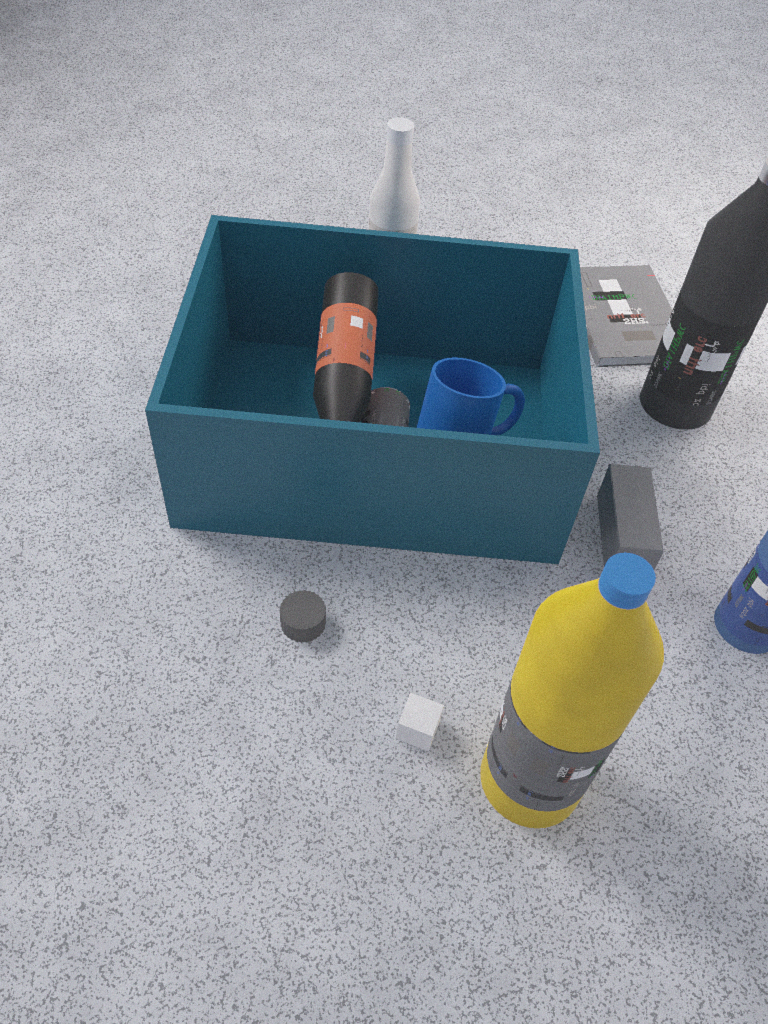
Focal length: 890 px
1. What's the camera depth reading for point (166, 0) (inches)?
65.8in.
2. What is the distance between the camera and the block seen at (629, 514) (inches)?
34.9in.
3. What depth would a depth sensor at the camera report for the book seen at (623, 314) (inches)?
45.1in.
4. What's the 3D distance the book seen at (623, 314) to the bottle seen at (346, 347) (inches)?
16.8in.
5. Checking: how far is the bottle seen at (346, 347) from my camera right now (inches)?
35.9in.
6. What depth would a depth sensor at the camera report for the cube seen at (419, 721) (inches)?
29.9in.
